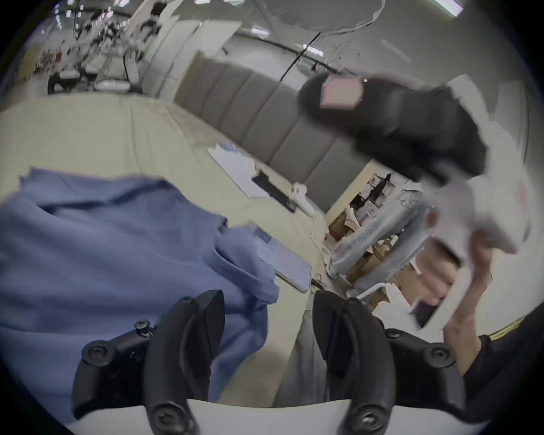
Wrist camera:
Prompt: How far away does the surface at (213, 77) sit from the point where this was shot? (in cm) Digits only.
Response: 62.8

Prompt: Depth check: which is nearer the camera, the surface at (163, 99) or the surface at (198, 94)?
Response: surface at (198, 94)

Prompt: In this photo, does the surface at (143, 109) lie less than 34 cm from the point the shot was taken from?
Response: nope

